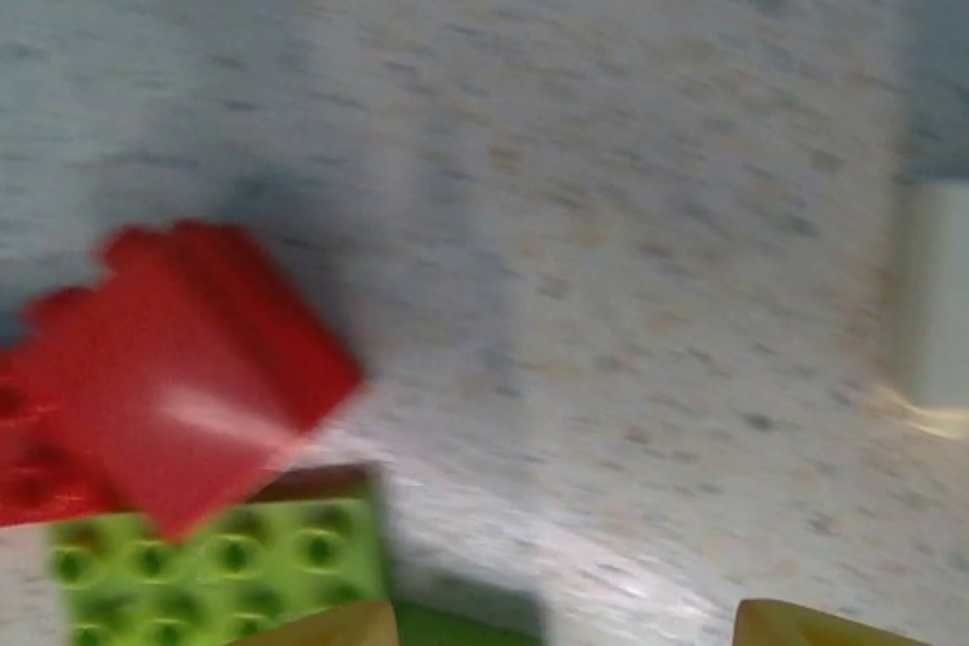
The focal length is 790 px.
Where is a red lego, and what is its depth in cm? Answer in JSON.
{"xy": [185, 372], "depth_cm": 11.8}
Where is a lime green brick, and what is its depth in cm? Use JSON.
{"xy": [271, 562], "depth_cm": 14.7}
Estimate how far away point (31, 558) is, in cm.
16.1
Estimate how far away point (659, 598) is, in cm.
15.7
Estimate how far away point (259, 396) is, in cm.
11.8
